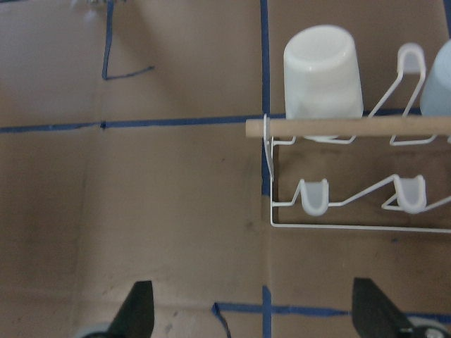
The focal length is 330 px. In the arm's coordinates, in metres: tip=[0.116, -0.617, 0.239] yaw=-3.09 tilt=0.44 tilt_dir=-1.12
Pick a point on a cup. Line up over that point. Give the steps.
Cup: at (321, 77)
Spot straight below the gripper: (275, 275)
Gap right in the image ≈ 0.055 m
Gap up in the image ≈ 0.155 m
Image right, in the arm's axes = (cos(yaw), sin(yaw)) = (cos(-3.09), sin(-3.09)) = (-0.999, -0.052)
Image up, in the arm's axes = (-sin(yaw), cos(yaw)) = (0.052, -0.999)
Move = gap right × image right + gap up × image up = 0.055 × (-0.999, -0.052) + 0.155 × (0.052, -0.999) = (-0.047, -0.158) m
Target = tip + move = (0.116, -0.617) + (-0.047, -0.158) = (0.069, -0.775) m
Length of the move = √((-0.047)² + (-0.158)²) = 0.165 m
Lined up before moving (within 0.02 m)? 0.165 ≥ 0.02, so no
